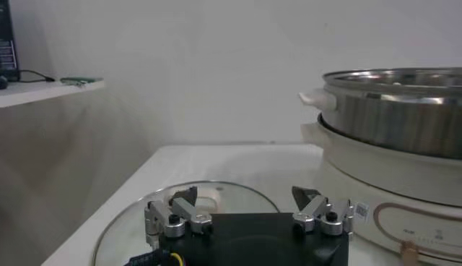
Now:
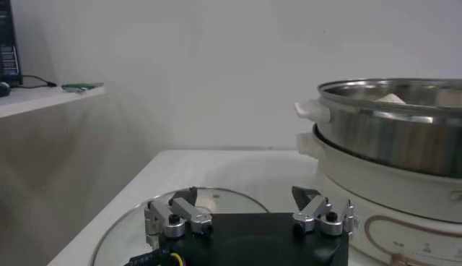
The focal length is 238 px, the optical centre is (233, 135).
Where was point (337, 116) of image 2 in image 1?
[343, 102]
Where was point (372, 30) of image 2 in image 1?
[375, 22]
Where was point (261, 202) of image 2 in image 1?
[266, 194]
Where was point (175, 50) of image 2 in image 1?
[175, 44]
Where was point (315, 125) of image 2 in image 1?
[320, 115]
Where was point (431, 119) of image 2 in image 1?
[441, 100]
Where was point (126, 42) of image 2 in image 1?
[126, 36]
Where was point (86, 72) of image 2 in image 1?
[85, 67]
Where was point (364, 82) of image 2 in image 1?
[369, 72]
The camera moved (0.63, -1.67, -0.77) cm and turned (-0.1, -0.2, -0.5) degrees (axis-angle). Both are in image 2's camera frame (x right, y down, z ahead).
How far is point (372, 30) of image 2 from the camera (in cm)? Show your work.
Same point in image 1: (375, 22)
Lens distortion: small
Corrected for the turn = (375, 22) rotated by (0.1, 0.2, 0.5) degrees = (377, 23)
Shift in y = 23 - 30 = -7 px, too small to triangulate
Estimated depth ≈ 58.9 cm
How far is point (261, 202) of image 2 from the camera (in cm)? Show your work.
Same point in image 1: (266, 194)
Lens distortion: small
Corrected for the turn = (266, 194) rotated by (0.1, 0.2, 0.5) degrees = (266, 194)
Shift in y = 194 - 202 = -8 px, too small to triangulate
Estimated depth ≈ 46.8 cm
